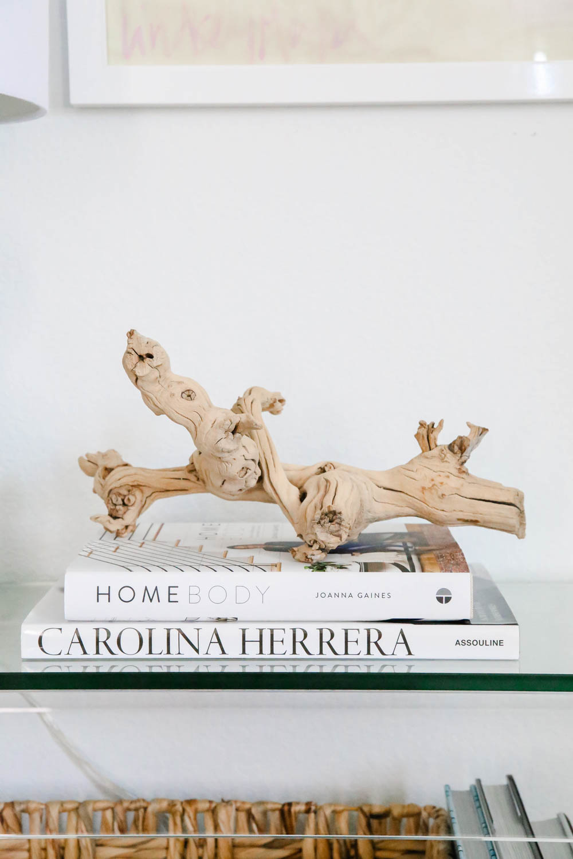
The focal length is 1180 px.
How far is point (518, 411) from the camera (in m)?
0.979
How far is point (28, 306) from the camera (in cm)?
97.7
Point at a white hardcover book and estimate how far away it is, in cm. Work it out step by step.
Pixel: (273, 637)
Opposite edges: (22, 637), (516, 633)
Apparent span = sqrt((516 - 22)^2 + (637 - 633)^2) = 494 px
True span: about 33.0 cm
Distance from the camera = focal length * true span / apparent span = 1180 * 33.0 / 494 = 78.8 cm
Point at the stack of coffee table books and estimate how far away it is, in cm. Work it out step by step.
Pixel: (269, 598)
Opposite edges: (42, 601), (502, 598)
Apparent span = sqrt((502 - 42)^2 + (601 - 598)^2) = 460 px
True span: about 30.9 cm
Distance from the camera = focal length * true span / apparent span = 1180 * 30.9 / 460 = 79.3 cm
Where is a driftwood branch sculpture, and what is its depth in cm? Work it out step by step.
Pixel: (285, 485)
Opposite edges: (86, 454), (522, 513)
Apparent span = sqrt((522 - 86)^2 + (513 - 454)^2) = 440 px
True span: about 30.8 cm
Distance from the camera = focal length * true span / apparent span = 1180 * 30.8 / 440 = 82.6 cm
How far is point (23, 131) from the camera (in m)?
0.960
